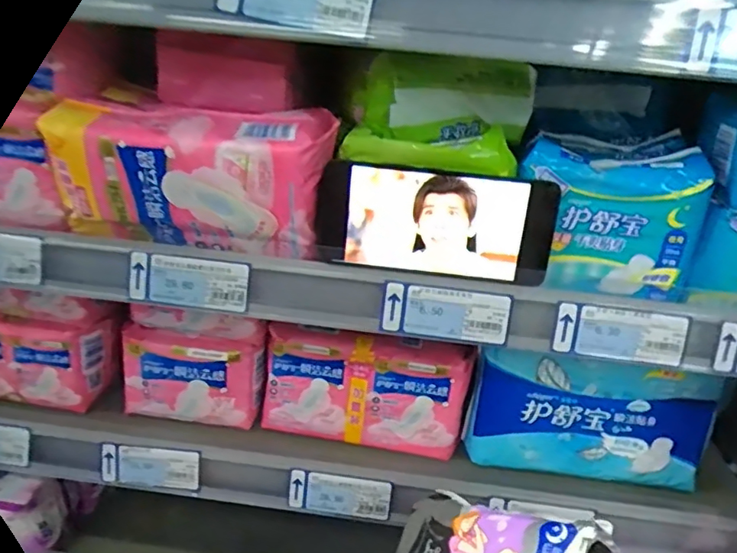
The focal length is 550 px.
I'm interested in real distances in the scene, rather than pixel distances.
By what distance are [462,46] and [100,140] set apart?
0.25m

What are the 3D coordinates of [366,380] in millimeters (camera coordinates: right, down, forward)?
(-2, 99, 518)

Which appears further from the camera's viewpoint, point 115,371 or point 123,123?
point 115,371

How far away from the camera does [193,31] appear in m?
0.37

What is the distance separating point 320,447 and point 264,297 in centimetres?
19.2

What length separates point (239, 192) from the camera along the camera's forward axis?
0.38 m

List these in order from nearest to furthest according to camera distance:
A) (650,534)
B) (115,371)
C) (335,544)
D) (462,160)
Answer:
(462,160)
(650,534)
(115,371)
(335,544)

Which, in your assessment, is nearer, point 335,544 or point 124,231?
point 124,231

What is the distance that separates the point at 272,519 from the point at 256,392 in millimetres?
285

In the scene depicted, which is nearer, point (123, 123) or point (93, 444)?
point (123, 123)

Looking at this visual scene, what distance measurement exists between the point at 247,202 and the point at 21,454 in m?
0.36

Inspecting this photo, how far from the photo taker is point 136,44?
38.4cm

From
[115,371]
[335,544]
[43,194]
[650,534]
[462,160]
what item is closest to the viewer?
[462,160]

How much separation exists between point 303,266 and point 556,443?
287 mm

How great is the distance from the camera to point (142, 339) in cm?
53.8

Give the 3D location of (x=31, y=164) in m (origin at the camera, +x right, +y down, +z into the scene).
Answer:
(-0.261, -0.087, 0.423)

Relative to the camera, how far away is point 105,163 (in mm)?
376

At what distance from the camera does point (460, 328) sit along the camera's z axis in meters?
0.41

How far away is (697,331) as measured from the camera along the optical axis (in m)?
0.40

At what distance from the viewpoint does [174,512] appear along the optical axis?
0.74m

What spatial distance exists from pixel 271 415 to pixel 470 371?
0.674ft

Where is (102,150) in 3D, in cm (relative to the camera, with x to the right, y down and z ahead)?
(-18.3, -8.6, 37.5)

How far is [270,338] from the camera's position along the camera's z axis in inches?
21.01
